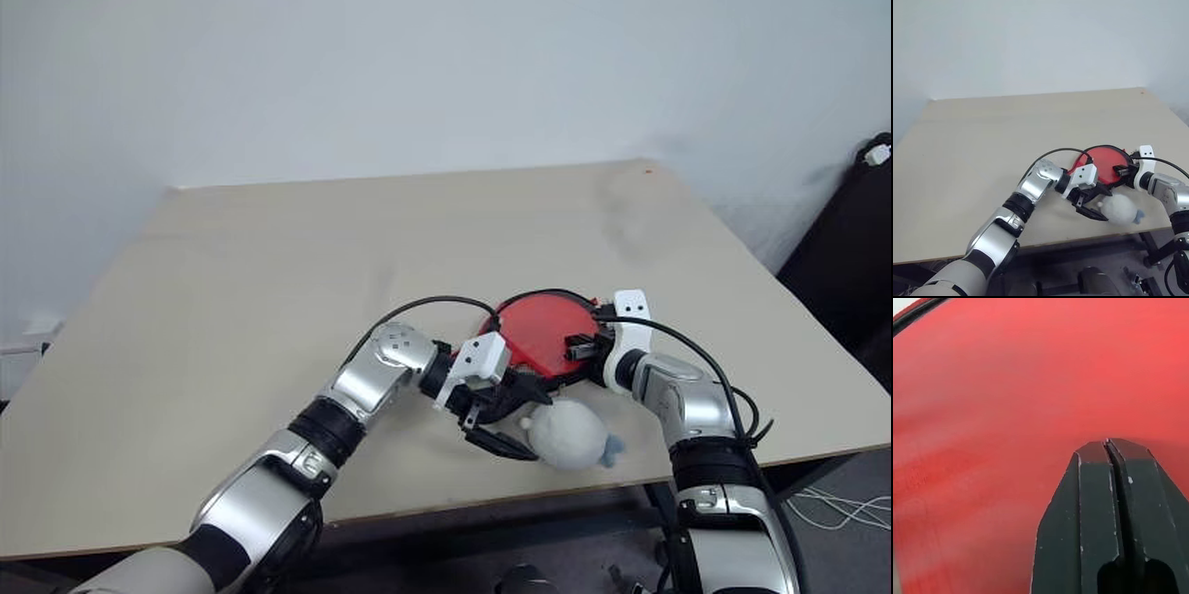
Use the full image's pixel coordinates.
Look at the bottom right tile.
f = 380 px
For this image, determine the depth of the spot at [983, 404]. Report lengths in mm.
134

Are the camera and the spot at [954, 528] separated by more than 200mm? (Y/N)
N

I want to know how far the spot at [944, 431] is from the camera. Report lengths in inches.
5.4

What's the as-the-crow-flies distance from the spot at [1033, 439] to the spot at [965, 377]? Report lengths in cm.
4.2

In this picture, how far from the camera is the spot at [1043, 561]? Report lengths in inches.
2.5

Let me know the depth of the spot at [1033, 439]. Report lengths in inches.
4.8

